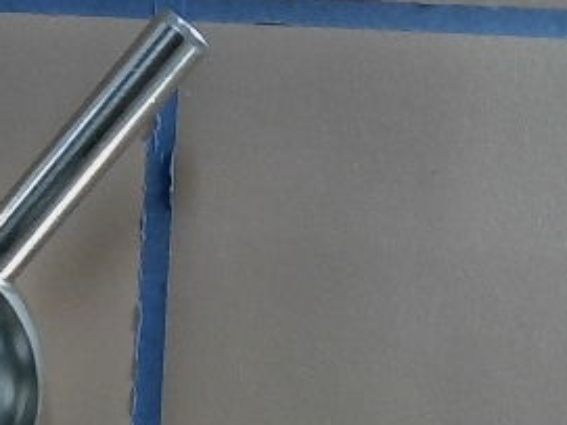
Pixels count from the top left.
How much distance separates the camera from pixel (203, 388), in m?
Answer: 0.342 m.
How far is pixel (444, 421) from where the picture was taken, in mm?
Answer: 354 mm.
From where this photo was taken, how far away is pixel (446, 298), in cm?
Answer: 35.8 cm.
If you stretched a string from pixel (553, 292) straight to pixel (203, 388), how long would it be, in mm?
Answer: 130 mm.
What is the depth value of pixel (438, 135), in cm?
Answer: 36.2 cm.
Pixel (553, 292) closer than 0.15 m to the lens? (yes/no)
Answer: No.
